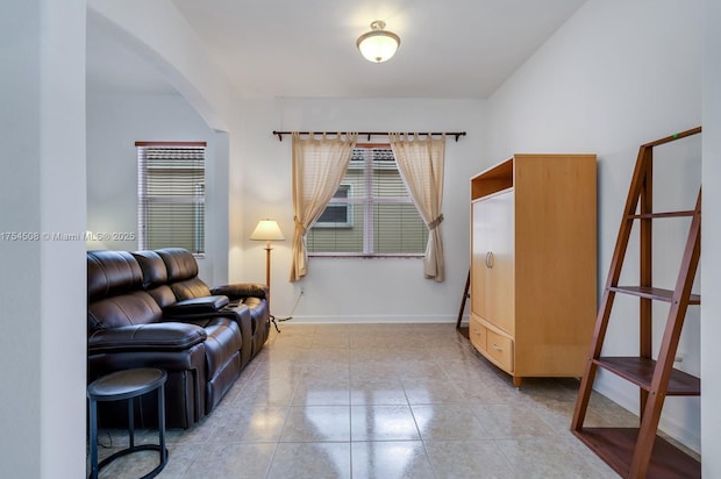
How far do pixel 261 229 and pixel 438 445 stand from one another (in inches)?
111

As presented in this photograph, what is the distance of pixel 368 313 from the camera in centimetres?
422

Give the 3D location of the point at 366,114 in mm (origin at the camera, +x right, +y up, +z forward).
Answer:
(82, 1614, 4199)

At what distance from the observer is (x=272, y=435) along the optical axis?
1842mm

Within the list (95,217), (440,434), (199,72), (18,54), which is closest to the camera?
(18,54)

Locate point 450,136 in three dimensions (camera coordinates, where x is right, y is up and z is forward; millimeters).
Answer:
(1173, 1342, 4248)

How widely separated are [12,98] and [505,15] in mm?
3085

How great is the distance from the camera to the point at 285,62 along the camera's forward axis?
3.32 metres

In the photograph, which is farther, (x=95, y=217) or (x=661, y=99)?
(x=95, y=217)

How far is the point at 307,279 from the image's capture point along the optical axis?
4206 mm

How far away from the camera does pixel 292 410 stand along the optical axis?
2.09m

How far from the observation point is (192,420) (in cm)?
185

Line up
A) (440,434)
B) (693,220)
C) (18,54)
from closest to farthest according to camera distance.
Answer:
(18,54) → (693,220) → (440,434)

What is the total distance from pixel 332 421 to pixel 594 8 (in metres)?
3.39

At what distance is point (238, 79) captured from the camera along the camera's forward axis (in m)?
3.70

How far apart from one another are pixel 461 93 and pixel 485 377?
10.8 feet

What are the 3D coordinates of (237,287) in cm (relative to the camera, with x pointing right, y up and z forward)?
(-123, -48, 328)

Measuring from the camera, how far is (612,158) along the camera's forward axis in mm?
2249

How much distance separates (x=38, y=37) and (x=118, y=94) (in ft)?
12.6

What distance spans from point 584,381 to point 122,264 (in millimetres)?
3112

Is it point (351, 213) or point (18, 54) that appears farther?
point (351, 213)

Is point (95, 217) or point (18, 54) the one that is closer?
point (18, 54)

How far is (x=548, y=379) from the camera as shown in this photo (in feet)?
8.49
